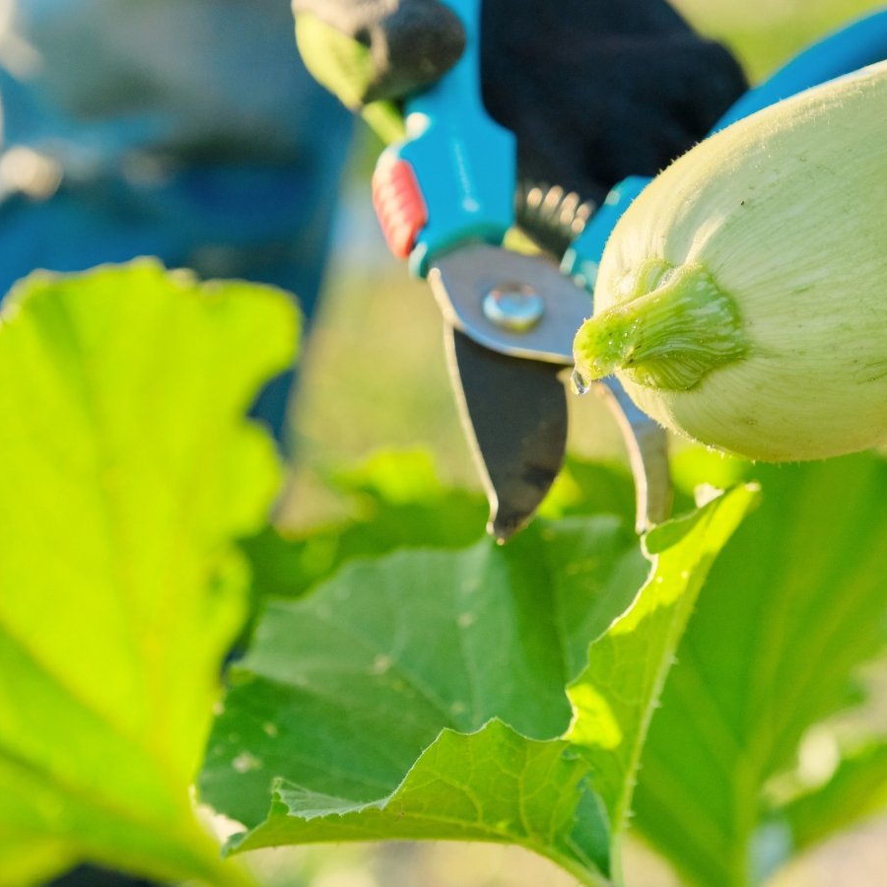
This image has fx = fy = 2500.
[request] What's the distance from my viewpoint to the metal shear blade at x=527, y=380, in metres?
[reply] 0.611 metres
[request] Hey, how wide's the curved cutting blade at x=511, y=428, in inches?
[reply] 0.9 inches
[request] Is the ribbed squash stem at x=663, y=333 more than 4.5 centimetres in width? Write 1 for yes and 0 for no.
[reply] 0
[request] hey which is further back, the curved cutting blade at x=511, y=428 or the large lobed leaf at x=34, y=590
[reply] the large lobed leaf
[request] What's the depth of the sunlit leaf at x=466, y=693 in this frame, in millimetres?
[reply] 665 millimetres
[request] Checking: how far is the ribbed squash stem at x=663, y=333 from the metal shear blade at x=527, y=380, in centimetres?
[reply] 8.6 centimetres
